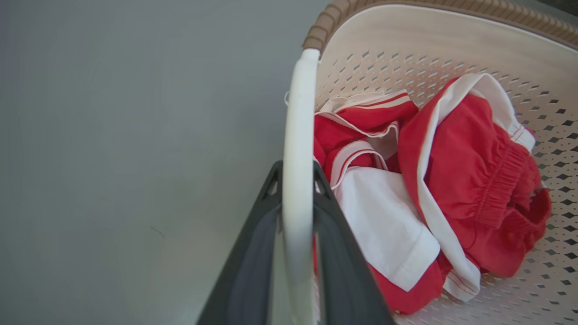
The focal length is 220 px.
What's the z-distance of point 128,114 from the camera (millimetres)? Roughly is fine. Approximately 234 millimeters
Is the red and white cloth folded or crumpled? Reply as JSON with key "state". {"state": "crumpled"}
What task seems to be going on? Handling laundry
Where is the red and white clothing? The red and white clothing is in the basket.
